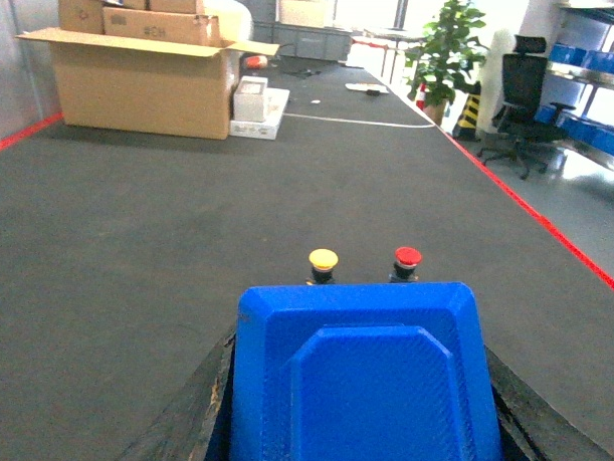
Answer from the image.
Operator: Of the point at (84, 232) and the point at (91, 10), which has the smaller depth?
Robot: point at (84, 232)
Operator: Compute the norm of the vector from the point at (307, 196) to the point at (91, 10). [centimetres]
Robot: 76.9
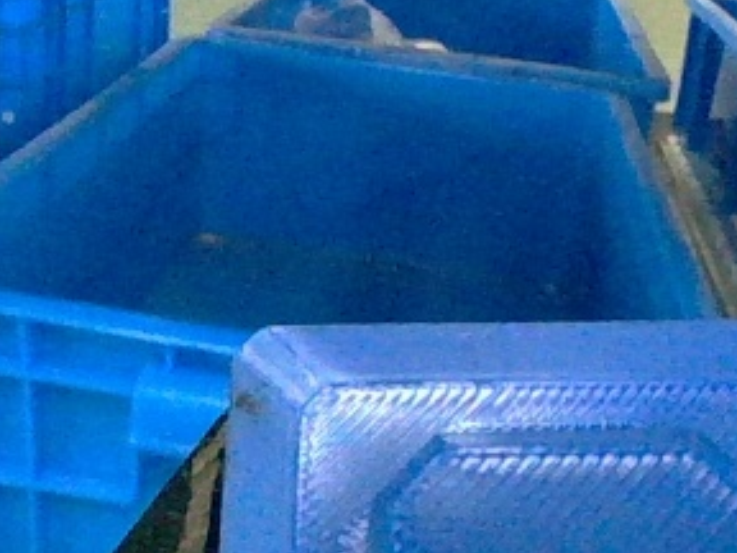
Operator: Of the point at (359, 26) and the point at (198, 144), which has the smaller depth?
Robot: point at (198, 144)
Operator: Compute the norm of the vector from the point at (162, 119) to the point at (198, 144). [centimetres]
Robot: 8.5
